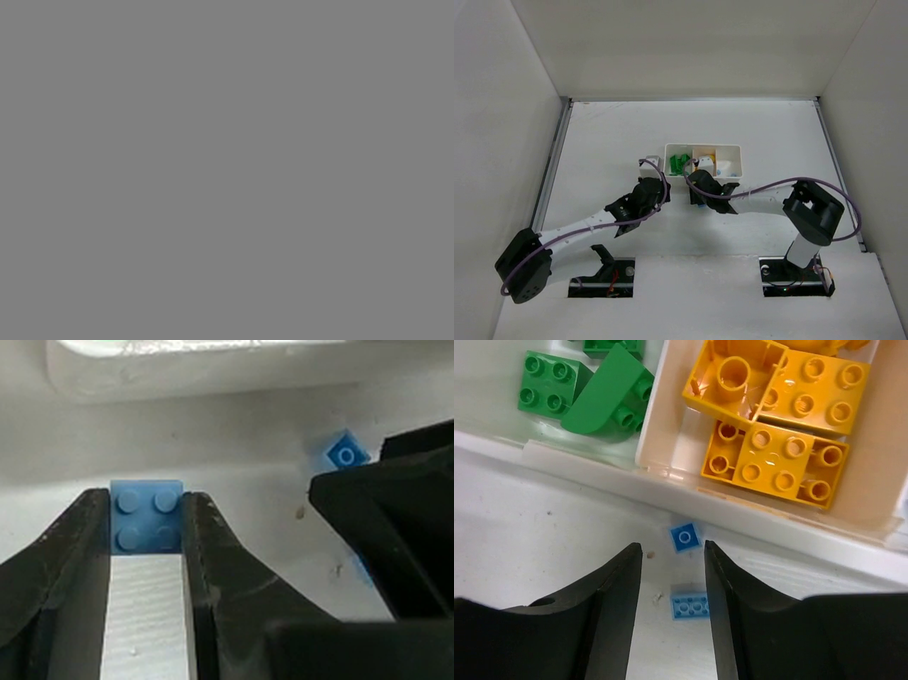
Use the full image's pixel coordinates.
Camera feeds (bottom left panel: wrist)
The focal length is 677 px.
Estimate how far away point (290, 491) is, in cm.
26.6
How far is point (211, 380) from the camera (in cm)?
22.4
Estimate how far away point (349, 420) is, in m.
0.279
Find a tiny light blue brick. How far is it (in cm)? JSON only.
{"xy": [147, 516], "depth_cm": 14.6}
